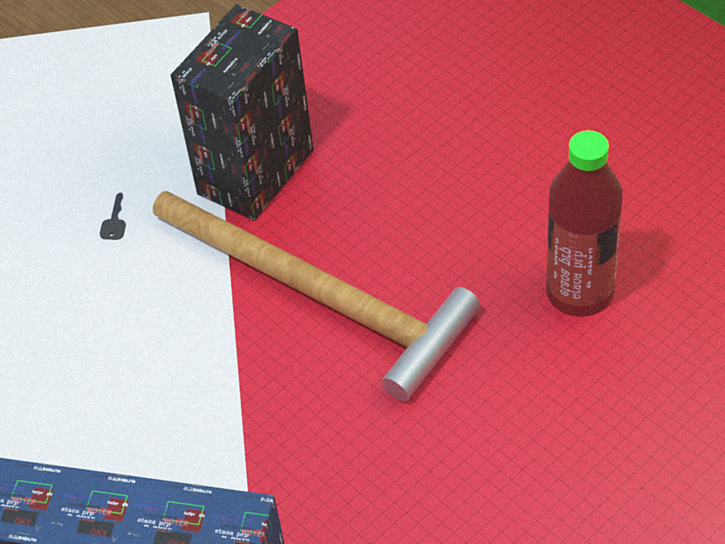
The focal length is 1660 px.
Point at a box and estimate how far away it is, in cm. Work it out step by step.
Position in the image: (244, 110)
Endpoints: (228, 12), (256, 218)
Size in pixels = √((256 − 228)² + (218 − 12)²) = 208 px
True size ≈ 18.7 cm
Distance from the camera = focal length × true size ÷ size in pixels = 1660 × 18.7 ÷ 208 = 149.2 cm
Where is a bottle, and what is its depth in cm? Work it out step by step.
Position in the image: (583, 229)
Endpoints: (548, 221), (619, 225)
Size in pixels = √((619 − 548)² + (225 − 221)²) = 71 px
True size ≈ 5.7 cm
Distance from the camera = focal length × true size ÷ size in pixels = 1660 × 5.7 ÷ 71 = 133.3 cm
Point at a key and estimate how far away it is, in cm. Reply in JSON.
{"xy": [114, 222], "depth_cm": 150.6}
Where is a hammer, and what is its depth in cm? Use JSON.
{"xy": [335, 294], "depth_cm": 141.4}
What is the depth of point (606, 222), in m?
1.319
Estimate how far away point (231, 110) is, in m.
1.387
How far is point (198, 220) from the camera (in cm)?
147.3
